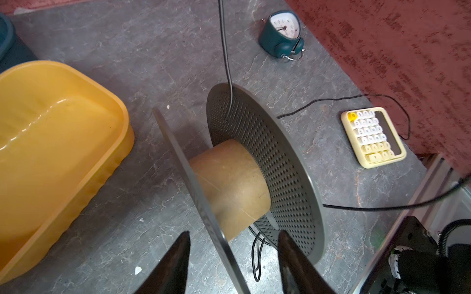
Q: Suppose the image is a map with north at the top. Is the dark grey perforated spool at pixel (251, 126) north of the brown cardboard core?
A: yes
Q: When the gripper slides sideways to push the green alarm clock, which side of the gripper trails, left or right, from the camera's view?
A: left
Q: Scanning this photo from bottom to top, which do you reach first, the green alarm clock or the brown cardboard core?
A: the brown cardboard core
